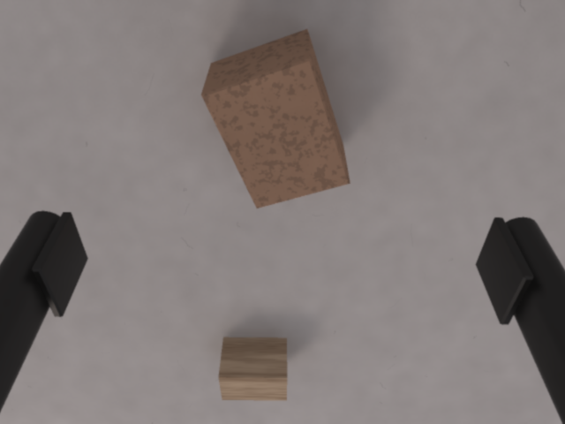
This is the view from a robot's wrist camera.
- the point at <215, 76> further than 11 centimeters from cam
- Yep
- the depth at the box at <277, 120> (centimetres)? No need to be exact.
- 20 centimeters
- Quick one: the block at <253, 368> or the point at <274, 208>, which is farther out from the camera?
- The block at <253, 368>
